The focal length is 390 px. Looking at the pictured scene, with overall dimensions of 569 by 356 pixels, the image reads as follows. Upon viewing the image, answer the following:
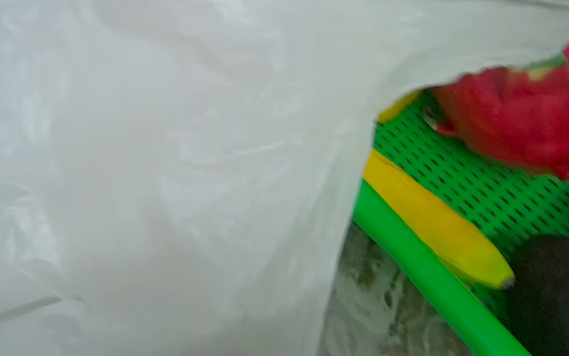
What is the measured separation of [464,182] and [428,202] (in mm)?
51

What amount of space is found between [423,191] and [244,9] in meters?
0.172

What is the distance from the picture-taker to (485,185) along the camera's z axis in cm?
28.8

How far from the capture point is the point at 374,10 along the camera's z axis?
0.148m

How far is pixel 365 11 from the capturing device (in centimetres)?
14.7

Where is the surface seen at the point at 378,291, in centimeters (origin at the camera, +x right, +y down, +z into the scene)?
(5.8, 6.8, 26.4)

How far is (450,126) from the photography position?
0.287m

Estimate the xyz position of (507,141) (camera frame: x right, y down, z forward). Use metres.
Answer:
(0.126, -0.020, 0.242)

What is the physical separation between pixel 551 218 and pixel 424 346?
117 mm

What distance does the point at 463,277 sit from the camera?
0.228 metres

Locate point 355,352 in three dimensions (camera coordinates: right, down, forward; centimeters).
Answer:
(4.1, 10.0, 24.9)

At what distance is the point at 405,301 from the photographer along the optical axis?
0.261 meters

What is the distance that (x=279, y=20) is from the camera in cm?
13.8

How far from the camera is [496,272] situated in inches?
8.65

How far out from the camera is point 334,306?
26.1 cm
